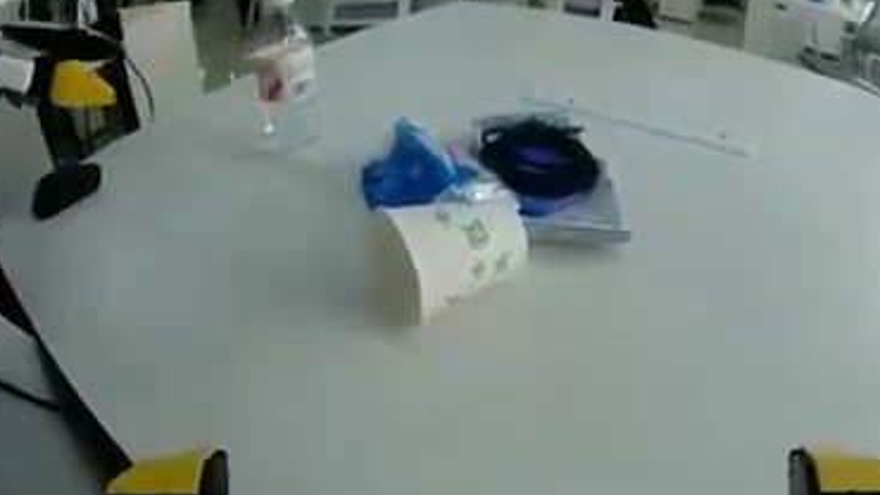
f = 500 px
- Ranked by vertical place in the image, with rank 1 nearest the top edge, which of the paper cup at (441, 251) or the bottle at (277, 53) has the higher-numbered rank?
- the paper cup
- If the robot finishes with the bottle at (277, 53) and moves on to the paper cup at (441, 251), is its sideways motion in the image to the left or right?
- right
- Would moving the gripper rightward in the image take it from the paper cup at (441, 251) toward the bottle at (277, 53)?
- no
